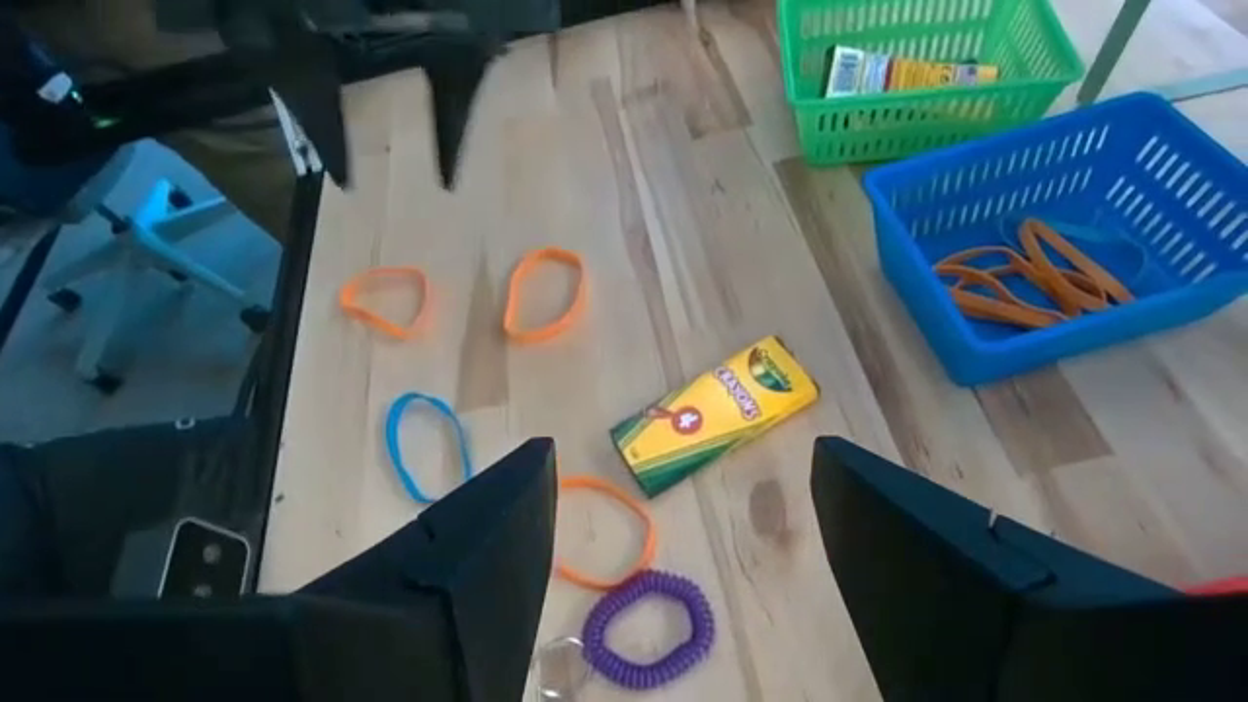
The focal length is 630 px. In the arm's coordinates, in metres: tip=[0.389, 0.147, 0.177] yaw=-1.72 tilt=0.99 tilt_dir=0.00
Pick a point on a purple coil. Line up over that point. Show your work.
Purple coil: at (626, 673)
Spot straight below the gripper: (764, 649)
Gap right in the picture ≈ -0.056 m
Gap up in the picture ≈ -0.008 m
Picture right, in the arm's axes = (cos(yaw), sin(yaw)) = (cos(-1.72), sin(-1.72)) = (-0.149, -0.989)
Picture up, in the arm's axes = (-sin(yaw), cos(yaw)) = (0.989, -0.149)
Move = gap right × picture right + gap up × picture up = -0.056 × (-0.149, -0.989) + (-0.008) × (0.989, -0.149) = (0.000, 0.057) m
Target = tip + move = (0.389, 0.147) + (0.000, 0.057) = (0.389, 0.204) m
Distance to move = √(0.000² + 0.057²) = 0.057 m
Lined up before the move (within 0.02 m)? 0.057 ≥ 0.02, so no
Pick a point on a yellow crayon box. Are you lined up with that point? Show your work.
Yellow crayon box: at (751, 392)
Spot straight below the gripper: (764, 649)
Gap right in the picture ≈ 0.008 m, ignoring height (the point only appears left of the landing spot because of the viewpoint)
Gap up in the picture ≈ 0.111 m
Picture right, in the arm's axes = (cos(yaw), sin(yaw)) = (cos(-1.72), sin(-1.72)) = (-0.149, -0.989)
Picture up, in the arm's axes = (-sin(yaw), cos(yaw)) = (0.989, -0.149)
Move = gap right × picture right + gap up × picture up = 0.008 × (-0.149, -0.989) + 0.111 × (0.989, -0.149) = (0.109, -0.024) m
Target = tip + move = (0.389, 0.147) + (0.109, -0.024) = (0.498, 0.123) m
Distance to move = √(0.109² + (-0.024)²) = 0.112 m
Lined up (within 0.02 m)? 0.112 ≥ 0.02, so no
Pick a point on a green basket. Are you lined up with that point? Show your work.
Green basket: at (1003, 32)
Spot straight below the gripper: (764, 649)
Gap right in the picture ≈ 0.190 m
Gap up in the picture ≈ 0.345 m
Picture right, in the arm's axes = (cos(yaw), sin(yaw)) = (cos(-1.72), sin(-1.72)) = (-0.149, -0.989)
Picture up, in the arm's axes = (-sin(yaw), cos(yaw)) = (0.989, -0.149)
Move = gap right × picture right + gap up × picture up = 0.190 × (-0.149, -0.989) + 0.345 × (0.989, -0.149) = (0.313, -0.239) m
Target = tip + move = (0.389, 0.147) + (0.313, -0.239) = (0.702, -0.092) m
Distance to move = √(0.313² + (-0.239)²) = 0.394 m
Lined up (within 0.02 m)? 0.394 ≥ 0.02, so no
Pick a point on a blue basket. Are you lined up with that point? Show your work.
Blue basket: at (1112, 168)
Spot straight below the gripper: (764, 649)
Gap right in the picture ≈ 0.208 m
Gap up in the picture ≈ 0.222 m
Picture right, in the arm's axes = (cos(yaw), sin(yaw)) = (cos(-1.72), sin(-1.72)) = (-0.149, -0.989)
Picture up, in the arm's axes = (-sin(yaw), cos(yaw)) = (0.989, -0.149)
Move = gap right × picture right + gap up × picture up = 0.208 × (-0.149, -0.989) + 0.222 × (0.989, -0.149) = (0.189, -0.239) m
Target = tip + move = (0.389, 0.147) + (0.189, -0.239) = (0.578, -0.092) m
Distance to move = √(0.189² + (-0.239)²) = 0.305 m
Lined up (within 0.02 m)? 0.305 ≥ 0.02, so no
